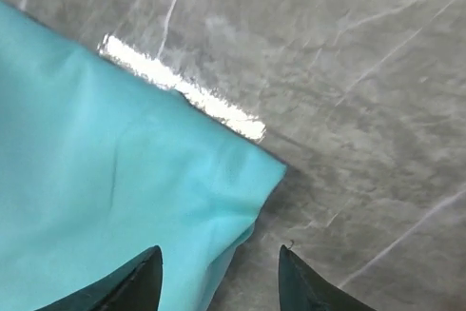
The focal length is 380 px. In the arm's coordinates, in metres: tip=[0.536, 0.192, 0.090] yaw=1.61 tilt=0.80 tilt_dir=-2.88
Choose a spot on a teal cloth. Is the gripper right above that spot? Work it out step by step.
Teal cloth: at (63, 165)
Going straight down, the gripper lands at: (240, 239)
Offset right in the image ≈ -0.099 m
Offset up in the image ≈ 0.037 m
Image right, in the arm's axes = (cos(yaw), sin(yaw)) = (cos(1.61), sin(1.61)) = (-0.039, 0.999)
Image up, in the arm's axes = (-sin(yaw), cos(yaw)) = (-0.999, -0.039)
Move = offset right · image right + offset up · image up = -0.099 · (-0.039, 0.999) + 0.037 · (-0.999, -0.039) = (-0.033, -0.100) m
Goal = tip + move = (0.536, 0.192) + (-0.033, -0.100) = (0.503, 0.092) m
Length of the move = √((-0.033)² + (-0.100)²) = 0.105 m
Lined up (within 0.02 m)? 0.105 ≥ 0.02, so no
